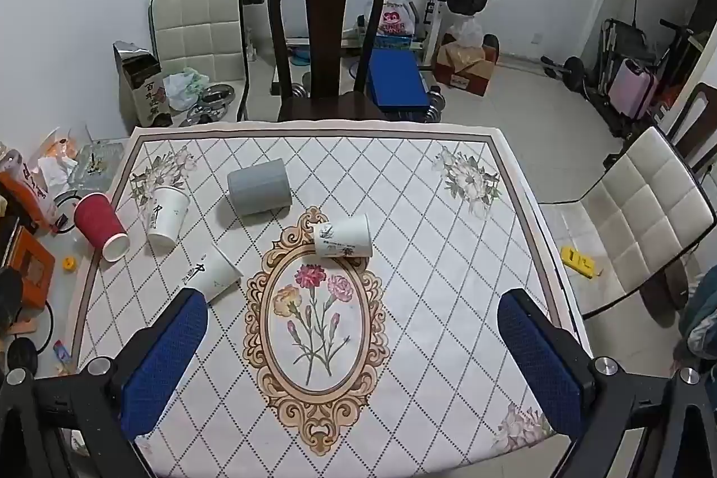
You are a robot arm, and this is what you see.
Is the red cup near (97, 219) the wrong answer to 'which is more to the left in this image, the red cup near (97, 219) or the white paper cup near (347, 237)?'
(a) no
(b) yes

(a)

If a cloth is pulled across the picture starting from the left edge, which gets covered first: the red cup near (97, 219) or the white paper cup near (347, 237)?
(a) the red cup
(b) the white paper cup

(a)

